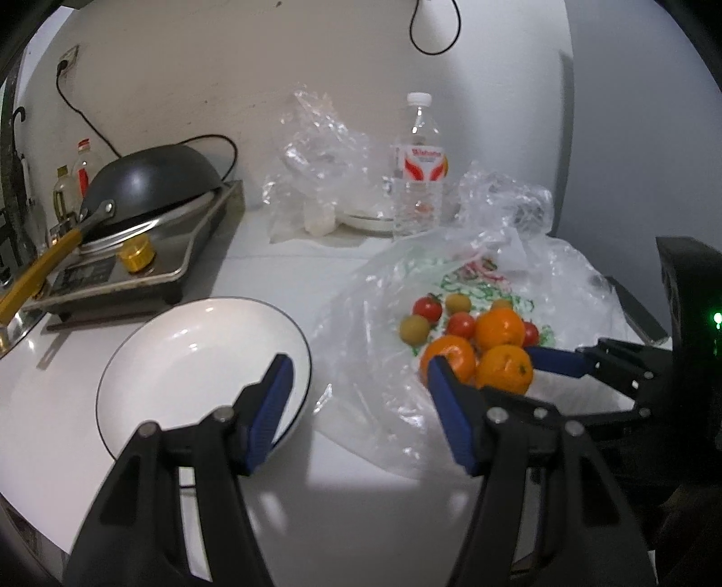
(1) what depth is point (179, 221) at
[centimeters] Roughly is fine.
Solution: That's 30 cm.
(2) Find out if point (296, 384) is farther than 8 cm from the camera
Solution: yes
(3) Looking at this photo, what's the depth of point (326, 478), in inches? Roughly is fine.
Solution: It's roughly 5 in from the lens.
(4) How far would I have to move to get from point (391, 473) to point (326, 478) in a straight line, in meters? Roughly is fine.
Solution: The distance is about 0.04 m.
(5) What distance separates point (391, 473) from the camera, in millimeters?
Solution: That's 137 mm.
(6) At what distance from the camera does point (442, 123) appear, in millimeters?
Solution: Maybe 587 mm.
